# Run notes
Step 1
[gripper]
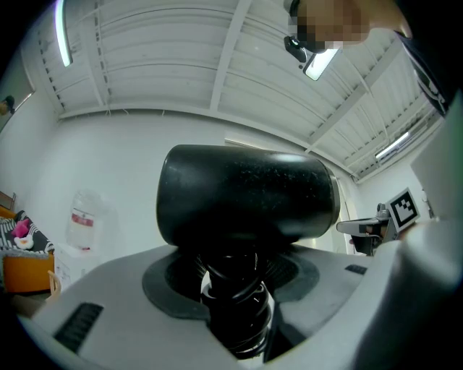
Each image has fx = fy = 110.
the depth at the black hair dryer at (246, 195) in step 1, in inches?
2.8

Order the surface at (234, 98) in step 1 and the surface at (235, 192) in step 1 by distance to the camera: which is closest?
surface at (235, 192) in step 1

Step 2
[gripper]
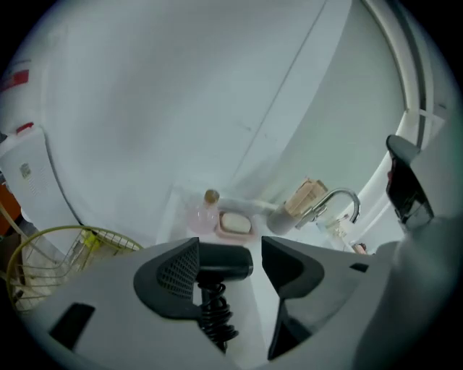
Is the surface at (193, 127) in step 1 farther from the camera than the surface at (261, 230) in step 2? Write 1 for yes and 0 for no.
1

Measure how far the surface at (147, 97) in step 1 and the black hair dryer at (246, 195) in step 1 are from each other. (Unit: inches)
81.4

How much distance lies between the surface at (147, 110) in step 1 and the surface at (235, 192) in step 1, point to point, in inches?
84.0

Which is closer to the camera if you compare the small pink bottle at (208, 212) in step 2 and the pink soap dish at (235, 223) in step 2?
small pink bottle

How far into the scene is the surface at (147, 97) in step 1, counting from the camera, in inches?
43.1

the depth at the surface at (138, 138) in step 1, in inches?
40.8

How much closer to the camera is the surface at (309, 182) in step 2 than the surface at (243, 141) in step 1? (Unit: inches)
54.3

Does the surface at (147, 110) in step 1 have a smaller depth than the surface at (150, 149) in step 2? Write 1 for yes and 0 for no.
0

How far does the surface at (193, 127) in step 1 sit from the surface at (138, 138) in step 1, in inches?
28.3

